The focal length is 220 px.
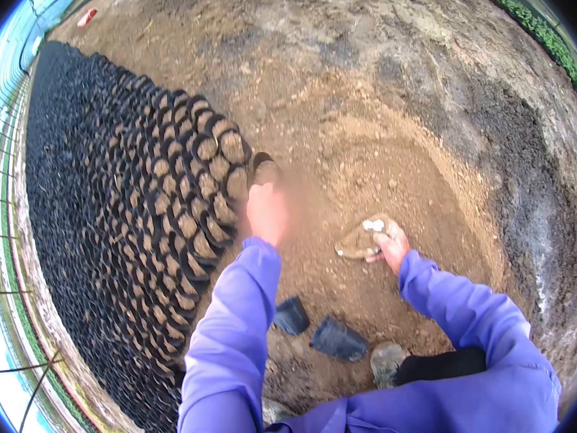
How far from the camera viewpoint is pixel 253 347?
0.29 m

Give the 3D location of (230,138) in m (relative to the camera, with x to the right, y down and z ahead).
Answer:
(-0.137, -0.187, 0.497)

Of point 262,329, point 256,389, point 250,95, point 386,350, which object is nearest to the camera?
point 256,389

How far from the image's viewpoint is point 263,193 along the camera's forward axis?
410 mm

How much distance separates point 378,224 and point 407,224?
81mm

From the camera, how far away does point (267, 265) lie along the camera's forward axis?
1.098 ft

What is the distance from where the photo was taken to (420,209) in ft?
1.45

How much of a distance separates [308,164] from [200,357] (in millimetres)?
439

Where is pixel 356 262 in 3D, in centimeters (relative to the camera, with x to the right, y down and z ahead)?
(15.1, 10.3, 47.4)

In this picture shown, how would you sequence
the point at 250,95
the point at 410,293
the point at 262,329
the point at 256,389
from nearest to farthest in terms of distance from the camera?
the point at 256,389 < the point at 262,329 < the point at 410,293 < the point at 250,95

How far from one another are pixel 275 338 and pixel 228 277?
1.017 ft

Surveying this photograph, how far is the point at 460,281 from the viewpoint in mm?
295

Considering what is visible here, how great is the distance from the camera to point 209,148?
503 mm

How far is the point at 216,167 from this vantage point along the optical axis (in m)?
0.51

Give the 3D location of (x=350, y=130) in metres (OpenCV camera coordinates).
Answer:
(0.142, -0.196, 0.467)

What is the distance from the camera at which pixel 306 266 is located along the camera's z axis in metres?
0.50

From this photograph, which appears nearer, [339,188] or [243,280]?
[243,280]

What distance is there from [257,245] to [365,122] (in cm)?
36.8

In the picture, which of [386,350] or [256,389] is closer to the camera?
[256,389]

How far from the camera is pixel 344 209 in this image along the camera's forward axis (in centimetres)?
49.5

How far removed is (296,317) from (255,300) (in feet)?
0.60

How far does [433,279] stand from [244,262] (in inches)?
12.99

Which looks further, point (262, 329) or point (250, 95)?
point (250, 95)
